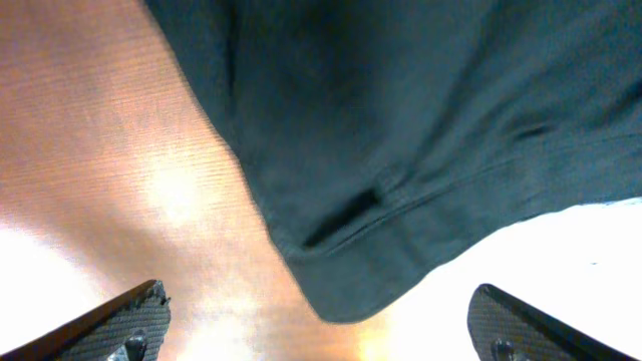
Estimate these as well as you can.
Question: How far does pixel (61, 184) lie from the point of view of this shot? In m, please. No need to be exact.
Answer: approx. 0.17 m

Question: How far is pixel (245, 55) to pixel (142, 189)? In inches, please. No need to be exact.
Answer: approx. 4 in

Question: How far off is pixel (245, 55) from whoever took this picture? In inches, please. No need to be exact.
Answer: approx. 5 in

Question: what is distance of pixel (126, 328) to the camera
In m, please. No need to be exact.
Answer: approx. 0.08 m

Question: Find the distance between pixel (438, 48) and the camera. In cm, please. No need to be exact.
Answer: approx. 12 cm

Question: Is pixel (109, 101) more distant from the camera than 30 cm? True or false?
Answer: false

